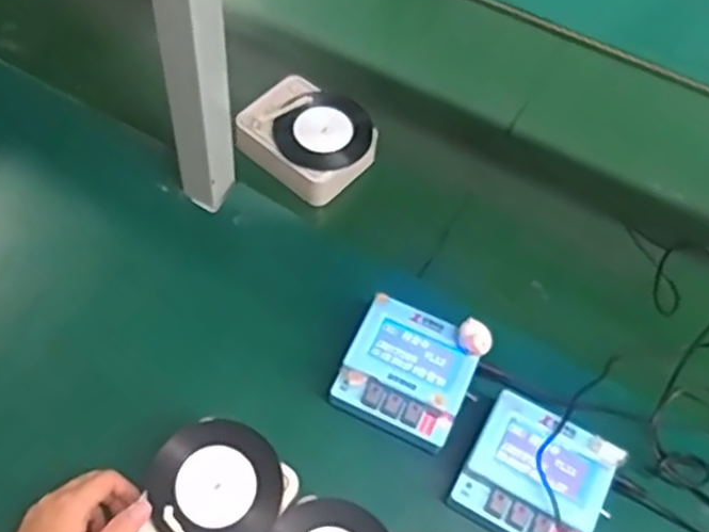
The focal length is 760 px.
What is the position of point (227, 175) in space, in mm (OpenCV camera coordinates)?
(-127, -90, 742)

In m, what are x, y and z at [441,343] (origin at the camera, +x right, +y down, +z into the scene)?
(0.073, 0.066, 0.650)

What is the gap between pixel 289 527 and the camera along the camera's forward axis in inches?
22.06

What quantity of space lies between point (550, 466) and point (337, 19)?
650mm

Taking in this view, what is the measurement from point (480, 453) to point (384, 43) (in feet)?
1.917

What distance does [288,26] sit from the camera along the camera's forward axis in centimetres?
101.2

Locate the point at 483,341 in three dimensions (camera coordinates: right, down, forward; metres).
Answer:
(0.104, 0.061, 0.628)

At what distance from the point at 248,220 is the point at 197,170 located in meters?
0.074

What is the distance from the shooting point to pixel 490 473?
0.604 metres

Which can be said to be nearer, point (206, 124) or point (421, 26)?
point (206, 124)

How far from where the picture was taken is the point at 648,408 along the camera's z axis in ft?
2.118

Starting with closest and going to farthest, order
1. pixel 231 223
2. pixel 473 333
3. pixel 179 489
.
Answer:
pixel 179 489, pixel 473 333, pixel 231 223

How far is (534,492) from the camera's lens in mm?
598

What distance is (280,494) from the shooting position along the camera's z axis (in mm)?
575

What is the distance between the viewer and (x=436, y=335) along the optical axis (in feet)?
2.140

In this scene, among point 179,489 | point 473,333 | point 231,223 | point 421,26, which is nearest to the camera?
point 179,489

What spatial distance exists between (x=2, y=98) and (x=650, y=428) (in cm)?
118.0

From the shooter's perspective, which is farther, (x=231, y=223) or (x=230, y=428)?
(x=231, y=223)

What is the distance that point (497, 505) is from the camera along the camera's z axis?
23.61 inches

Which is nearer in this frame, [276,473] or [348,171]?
[276,473]

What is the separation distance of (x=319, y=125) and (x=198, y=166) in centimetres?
14.5

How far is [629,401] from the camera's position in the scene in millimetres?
650

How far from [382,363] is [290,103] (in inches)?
11.86
